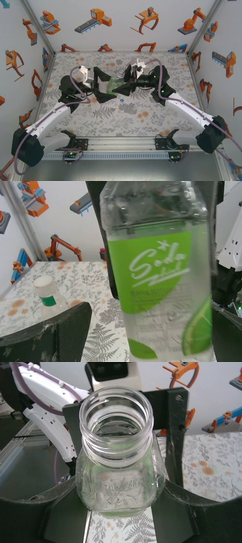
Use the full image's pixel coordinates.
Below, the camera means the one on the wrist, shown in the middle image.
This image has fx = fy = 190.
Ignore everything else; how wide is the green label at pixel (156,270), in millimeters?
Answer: Approximately 36 mm.
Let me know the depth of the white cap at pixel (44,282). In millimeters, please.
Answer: Maybe 380 mm.
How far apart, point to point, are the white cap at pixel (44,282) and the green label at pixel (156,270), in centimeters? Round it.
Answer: About 37 cm apart.
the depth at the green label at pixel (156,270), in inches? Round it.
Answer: That's 3 in.
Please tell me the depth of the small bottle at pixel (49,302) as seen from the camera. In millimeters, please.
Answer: I'd estimate 397 mm.
